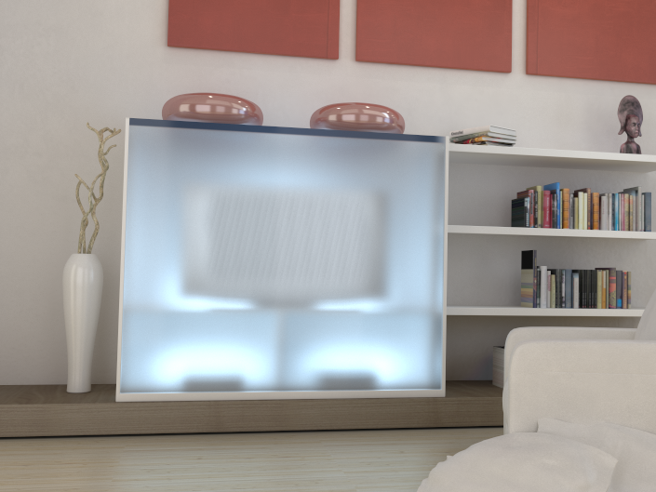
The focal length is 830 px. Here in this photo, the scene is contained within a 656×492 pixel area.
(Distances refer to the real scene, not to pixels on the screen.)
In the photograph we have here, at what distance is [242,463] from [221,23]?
262cm

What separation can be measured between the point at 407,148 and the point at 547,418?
187cm

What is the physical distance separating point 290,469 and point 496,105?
9.19ft

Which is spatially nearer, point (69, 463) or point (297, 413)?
point (69, 463)

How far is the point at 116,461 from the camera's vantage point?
3542mm

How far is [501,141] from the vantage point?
478 centimetres

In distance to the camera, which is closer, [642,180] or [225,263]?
[225,263]

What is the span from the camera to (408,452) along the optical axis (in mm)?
3746

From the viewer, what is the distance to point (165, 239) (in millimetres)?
4161

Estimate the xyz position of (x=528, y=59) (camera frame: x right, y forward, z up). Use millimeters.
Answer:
(1282, 5177, 1194)

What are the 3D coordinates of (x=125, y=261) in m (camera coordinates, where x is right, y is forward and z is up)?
(-0.99, 4.13, -0.08)

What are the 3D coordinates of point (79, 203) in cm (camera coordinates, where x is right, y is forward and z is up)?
(-131, 446, 23)

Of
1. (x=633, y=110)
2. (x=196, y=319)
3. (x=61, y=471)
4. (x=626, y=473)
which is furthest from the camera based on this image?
(x=633, y=110)

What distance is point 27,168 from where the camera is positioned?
4.73m

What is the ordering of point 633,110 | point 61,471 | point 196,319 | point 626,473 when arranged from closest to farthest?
1. point 626,473
2. point 61,471
3. point 196,319
4. point 633,110

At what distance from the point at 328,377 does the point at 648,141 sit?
8.97ft

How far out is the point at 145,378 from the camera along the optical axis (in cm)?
413

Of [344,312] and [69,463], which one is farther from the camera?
[344,312]

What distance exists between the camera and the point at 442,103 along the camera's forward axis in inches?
201

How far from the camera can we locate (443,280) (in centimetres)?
438

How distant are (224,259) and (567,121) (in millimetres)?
2474

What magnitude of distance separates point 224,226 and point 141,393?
0.91m

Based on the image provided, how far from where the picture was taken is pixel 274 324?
167 inches
